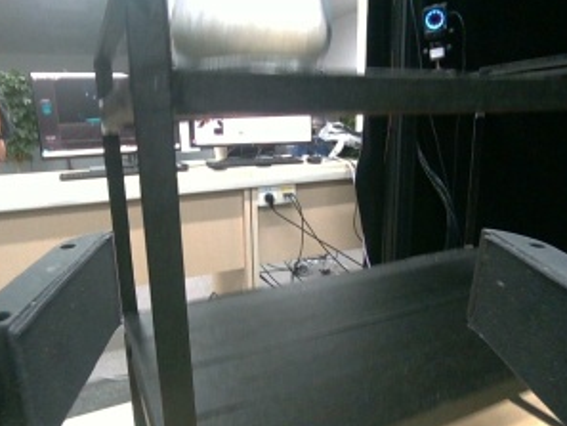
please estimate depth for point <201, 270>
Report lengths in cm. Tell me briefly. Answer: Measured from the camera, point <201, 270> is 157.2 centimeters away.
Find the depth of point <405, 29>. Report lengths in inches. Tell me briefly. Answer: The z-distance from the camera to point <405, 29> is 48.5 inches.
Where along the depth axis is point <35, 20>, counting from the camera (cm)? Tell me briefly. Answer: The distance between the lens and point <35, 20> is 479.0 centimeters.
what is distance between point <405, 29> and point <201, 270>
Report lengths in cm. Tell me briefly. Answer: The distance from point <405, 29> to point <201, 270> is 106.3 centimeters.
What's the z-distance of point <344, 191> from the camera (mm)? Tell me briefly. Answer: Point <344, 191> lies at roughly 1799 millimeters from the camera.
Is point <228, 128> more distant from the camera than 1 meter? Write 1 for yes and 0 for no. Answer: 1
